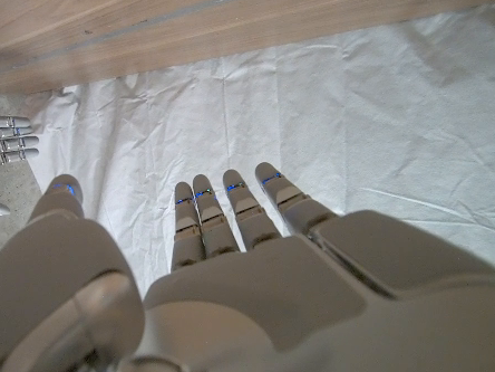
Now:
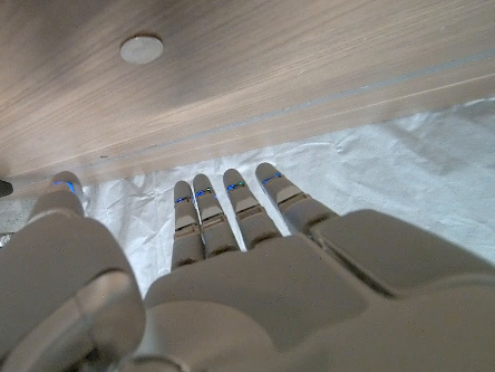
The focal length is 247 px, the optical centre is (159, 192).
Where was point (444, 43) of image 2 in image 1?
out of view
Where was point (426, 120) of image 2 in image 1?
[447, 22]
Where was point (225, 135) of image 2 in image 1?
[224, 16]
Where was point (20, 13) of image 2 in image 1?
out of view
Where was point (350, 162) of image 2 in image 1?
[353, 69]
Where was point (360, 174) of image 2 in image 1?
[360, 83]
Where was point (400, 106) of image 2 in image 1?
out of view
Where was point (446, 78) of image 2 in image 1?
out of view
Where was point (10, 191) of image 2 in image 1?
out of view
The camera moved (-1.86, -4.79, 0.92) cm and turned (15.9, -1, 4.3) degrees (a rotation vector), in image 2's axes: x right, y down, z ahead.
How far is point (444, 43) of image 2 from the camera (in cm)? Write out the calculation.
Match in image 1: out of view, so can't triangulate
Estimated depth ≈ 18.6 cm
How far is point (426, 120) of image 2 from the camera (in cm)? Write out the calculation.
Match in image 1: (447, 22)
Lens distortion: small, but non-square pixels can throw off triangulation
Estimated depth ≈ 42.5 cm
